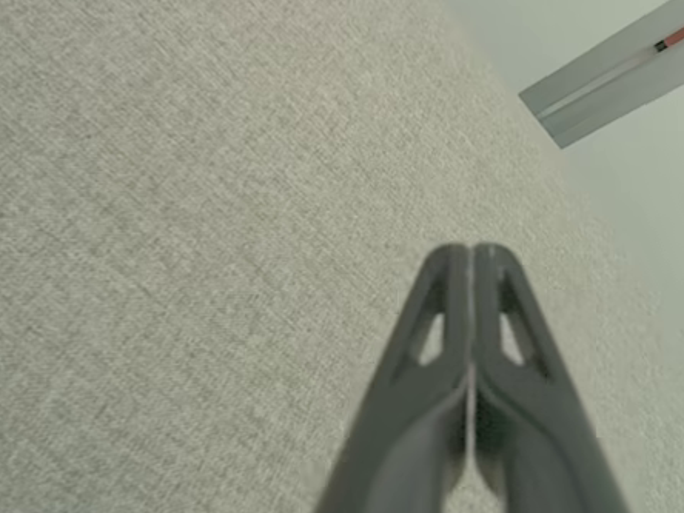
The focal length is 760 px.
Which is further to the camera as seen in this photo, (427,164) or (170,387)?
(427,164)

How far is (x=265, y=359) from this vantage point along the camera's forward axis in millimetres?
207

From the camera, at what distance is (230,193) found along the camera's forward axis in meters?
0.221

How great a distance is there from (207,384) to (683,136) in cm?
66.0

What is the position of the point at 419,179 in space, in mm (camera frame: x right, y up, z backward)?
(32, 31, -294)

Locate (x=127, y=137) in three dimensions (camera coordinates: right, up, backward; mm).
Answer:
(-54, 31, -204)

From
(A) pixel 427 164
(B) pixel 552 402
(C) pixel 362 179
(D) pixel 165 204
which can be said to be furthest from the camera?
(A) pixel 427 164

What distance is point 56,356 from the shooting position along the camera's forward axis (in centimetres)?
17.1

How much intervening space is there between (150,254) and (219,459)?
53mm

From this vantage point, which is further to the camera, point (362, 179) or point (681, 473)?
point (681, 473)

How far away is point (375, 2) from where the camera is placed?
33.5 centimetres

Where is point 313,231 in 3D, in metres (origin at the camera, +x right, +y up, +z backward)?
(-0.007, 0.008, -0.238)

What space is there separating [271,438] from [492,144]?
0.683 feet

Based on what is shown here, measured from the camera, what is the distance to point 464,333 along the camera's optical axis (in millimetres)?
85

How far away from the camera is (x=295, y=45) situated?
272mm

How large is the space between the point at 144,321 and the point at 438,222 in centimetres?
13.6

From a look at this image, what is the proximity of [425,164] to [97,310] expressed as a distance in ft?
0.522

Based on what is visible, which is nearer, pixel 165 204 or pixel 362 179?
pixel 165 204

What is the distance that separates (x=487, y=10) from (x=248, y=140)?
53.9 centimetres

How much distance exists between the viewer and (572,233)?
383mm

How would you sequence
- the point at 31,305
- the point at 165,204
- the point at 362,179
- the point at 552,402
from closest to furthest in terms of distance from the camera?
the point at 552,402 → the point at 31,305 → the point at 165,204 → the point at 362,179

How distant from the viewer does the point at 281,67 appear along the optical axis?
26.0 centimetres

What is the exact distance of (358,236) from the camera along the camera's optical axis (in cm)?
25.2
